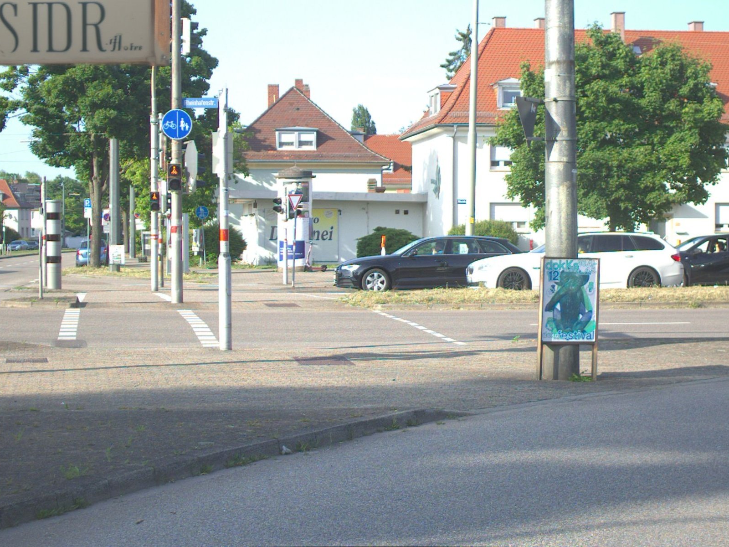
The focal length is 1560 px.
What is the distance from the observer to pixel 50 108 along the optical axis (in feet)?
217

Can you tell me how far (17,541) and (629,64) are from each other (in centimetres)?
5261

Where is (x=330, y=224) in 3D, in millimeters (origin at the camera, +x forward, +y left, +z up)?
(76559, 1679, 2358)

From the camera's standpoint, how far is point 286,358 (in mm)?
18595

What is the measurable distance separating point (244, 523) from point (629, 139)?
51513 millimetres

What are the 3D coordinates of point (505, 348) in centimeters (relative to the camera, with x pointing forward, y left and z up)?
(2077, -188, -99)

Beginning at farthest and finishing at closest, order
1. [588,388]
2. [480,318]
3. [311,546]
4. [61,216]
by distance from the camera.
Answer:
[61,216]
[480,318]
[588,388]
[311,546]

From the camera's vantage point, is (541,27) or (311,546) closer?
(311,546)

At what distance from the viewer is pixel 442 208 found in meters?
75.4

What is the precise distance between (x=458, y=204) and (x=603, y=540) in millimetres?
63729

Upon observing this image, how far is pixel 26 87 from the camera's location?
6945cm

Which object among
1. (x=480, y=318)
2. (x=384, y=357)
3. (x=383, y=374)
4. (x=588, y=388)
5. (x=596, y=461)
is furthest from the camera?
(x=480, y=318)

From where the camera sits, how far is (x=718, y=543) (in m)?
7.97

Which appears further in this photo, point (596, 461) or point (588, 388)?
point (588, 388)

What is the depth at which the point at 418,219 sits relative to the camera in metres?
77.1

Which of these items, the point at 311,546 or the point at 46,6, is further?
the point at 46,6

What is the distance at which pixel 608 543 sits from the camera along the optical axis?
786 centimetres

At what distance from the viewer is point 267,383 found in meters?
15.6

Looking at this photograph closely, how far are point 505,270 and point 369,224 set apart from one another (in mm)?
42713

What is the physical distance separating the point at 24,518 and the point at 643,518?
3334 millimetres

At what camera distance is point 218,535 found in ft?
25.7

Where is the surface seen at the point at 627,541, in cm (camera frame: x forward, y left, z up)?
(792, -133, -135)

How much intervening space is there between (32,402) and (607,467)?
538 cm
